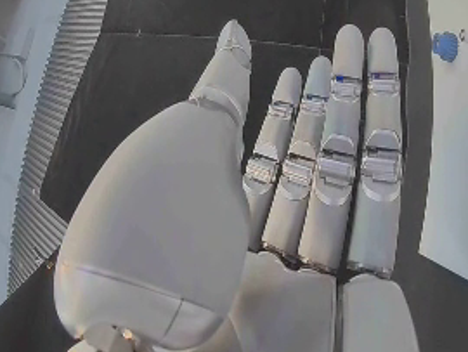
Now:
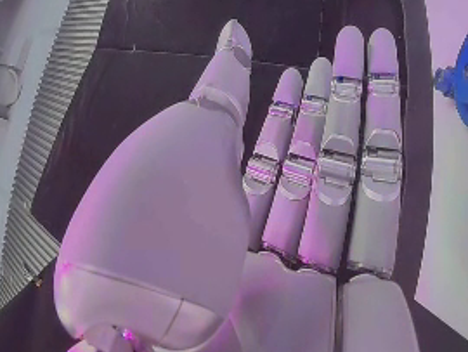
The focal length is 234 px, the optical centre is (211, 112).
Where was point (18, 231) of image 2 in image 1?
[27, 217]
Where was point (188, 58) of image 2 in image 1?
[192, 39]
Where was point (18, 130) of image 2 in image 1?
[24, 119]
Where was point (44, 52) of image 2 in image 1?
[48, 40]
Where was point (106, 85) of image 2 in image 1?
[112, 69]
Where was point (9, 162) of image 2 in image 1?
[16, 150]
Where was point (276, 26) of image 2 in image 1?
[280, 6]
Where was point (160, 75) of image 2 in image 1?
[165, 57]
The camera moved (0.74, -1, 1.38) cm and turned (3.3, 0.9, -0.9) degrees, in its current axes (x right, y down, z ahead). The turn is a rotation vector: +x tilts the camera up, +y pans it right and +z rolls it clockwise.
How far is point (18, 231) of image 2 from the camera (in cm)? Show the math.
Match in image 1: (27, 217)
Lens distortion: too large to triangulate
Depth by eye ≈ 110.1 cm
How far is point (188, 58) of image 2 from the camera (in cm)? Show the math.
Match in image 1: (192, 39)
Lens distortion: too large to triangulate
Depth by eye ≈ 84.1 cm
